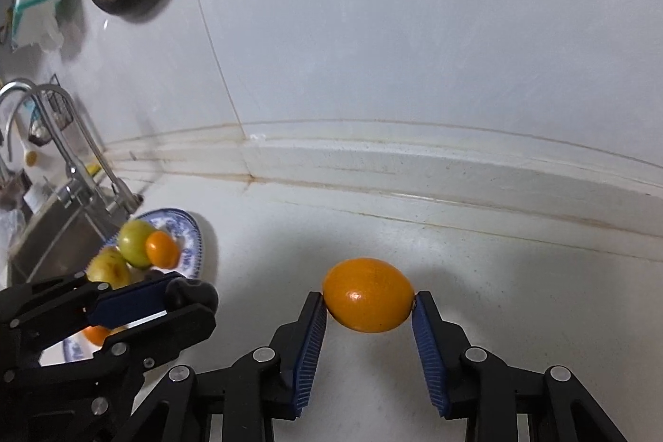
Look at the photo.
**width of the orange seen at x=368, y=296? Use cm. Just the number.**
3.5

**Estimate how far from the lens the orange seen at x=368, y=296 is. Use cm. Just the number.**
10.2

